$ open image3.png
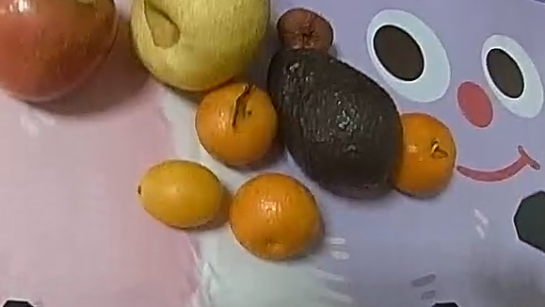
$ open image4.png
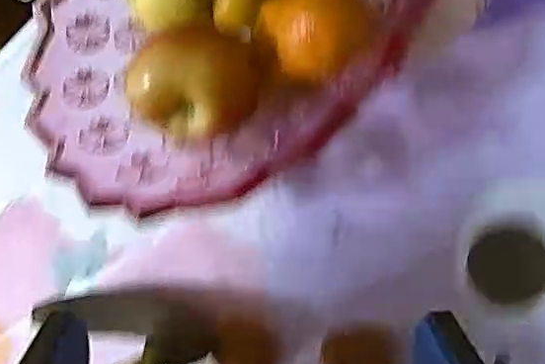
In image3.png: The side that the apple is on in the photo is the left.
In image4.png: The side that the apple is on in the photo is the left.
